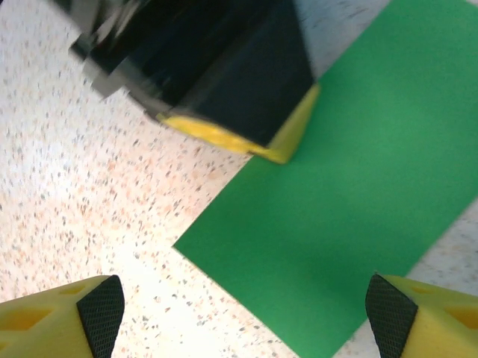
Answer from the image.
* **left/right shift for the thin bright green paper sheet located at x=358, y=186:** Right 0.061 m.
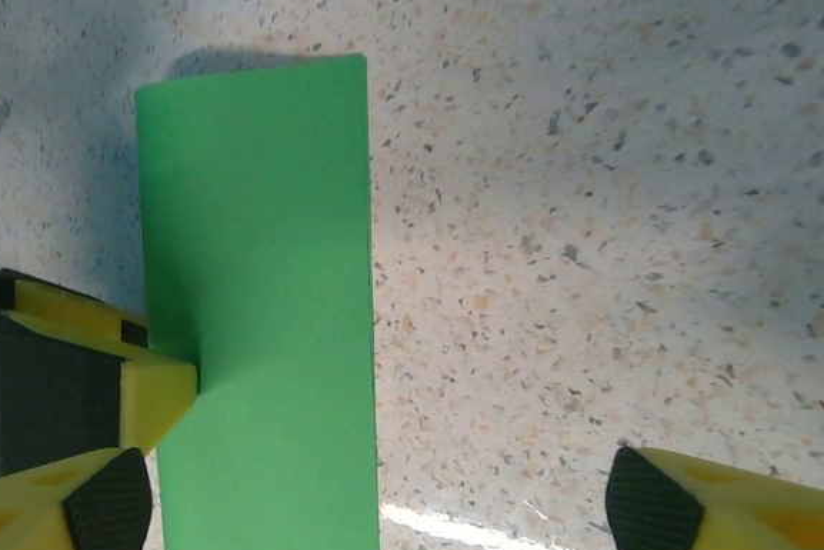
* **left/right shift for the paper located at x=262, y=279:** Left 0.038 m.
